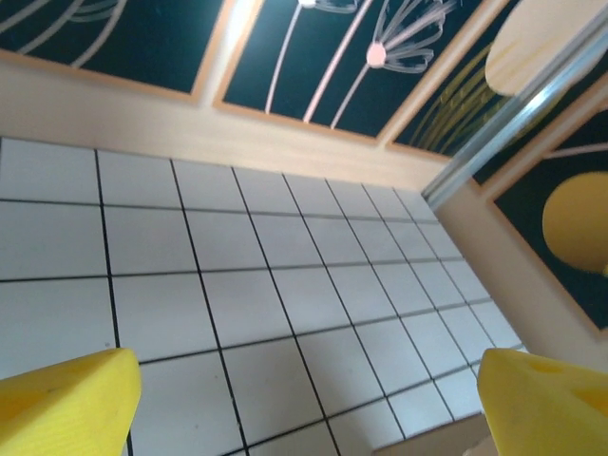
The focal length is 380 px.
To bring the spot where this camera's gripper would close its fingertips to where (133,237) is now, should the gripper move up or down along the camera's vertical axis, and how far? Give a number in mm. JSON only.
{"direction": "up", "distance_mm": 26}

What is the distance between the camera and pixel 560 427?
0.214 ft

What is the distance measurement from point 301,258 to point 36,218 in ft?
1.088

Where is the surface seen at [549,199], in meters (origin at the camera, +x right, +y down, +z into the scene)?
(0.481, -0.059, 0.725)

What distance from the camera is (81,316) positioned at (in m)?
0.359

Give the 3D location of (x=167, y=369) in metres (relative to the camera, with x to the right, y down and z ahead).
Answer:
(-0.133, 0.137, 0.368)

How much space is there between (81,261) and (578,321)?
80.0 cm

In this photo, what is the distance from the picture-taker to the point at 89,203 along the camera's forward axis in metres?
0.442

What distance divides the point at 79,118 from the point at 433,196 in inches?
29.00

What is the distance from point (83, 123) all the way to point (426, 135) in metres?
0.589

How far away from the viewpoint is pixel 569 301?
2.259 feet

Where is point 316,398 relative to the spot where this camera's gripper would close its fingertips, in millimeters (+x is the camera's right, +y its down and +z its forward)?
(15, 158, 335)

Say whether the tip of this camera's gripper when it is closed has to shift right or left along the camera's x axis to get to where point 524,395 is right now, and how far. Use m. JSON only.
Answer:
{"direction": "right", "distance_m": 0.044}

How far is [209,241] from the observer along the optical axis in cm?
49.5

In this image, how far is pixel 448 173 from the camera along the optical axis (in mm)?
864

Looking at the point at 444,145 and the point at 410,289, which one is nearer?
the point at 410,289

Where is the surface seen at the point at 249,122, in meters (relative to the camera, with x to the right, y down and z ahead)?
(-0.078, -0.160, 0.557)

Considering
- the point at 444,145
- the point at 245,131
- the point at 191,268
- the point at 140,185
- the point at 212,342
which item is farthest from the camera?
the point at 444,145

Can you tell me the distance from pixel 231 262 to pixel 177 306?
9.8 cm

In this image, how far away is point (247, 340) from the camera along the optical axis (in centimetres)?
43.1

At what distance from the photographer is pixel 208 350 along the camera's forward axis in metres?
0.401

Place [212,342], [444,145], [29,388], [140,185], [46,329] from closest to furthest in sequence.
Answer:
[29,388] < [46,329] < [212,342] < [140,185] < [444,145]

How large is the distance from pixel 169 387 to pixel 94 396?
0.317 meters

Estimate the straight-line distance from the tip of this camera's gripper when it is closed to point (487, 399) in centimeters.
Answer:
4.4

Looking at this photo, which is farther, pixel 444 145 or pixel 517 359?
pixel 444 145

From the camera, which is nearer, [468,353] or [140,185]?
[140,185]

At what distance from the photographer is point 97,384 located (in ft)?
0.252
